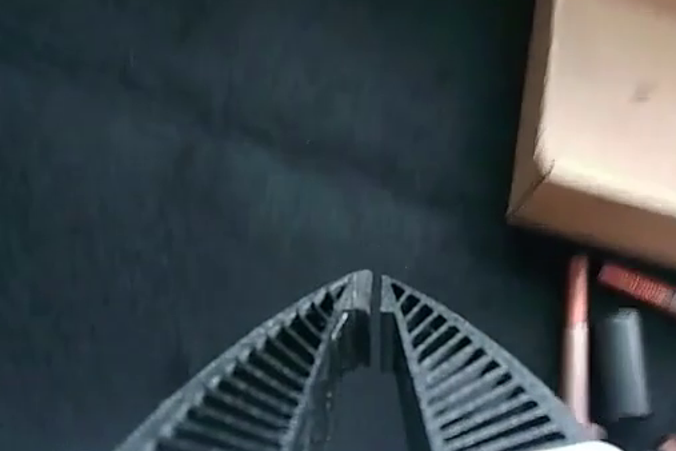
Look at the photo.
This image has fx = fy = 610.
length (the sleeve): 3.3 cm
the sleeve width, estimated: 1.7 cm
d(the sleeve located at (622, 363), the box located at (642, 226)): 4.6 cm
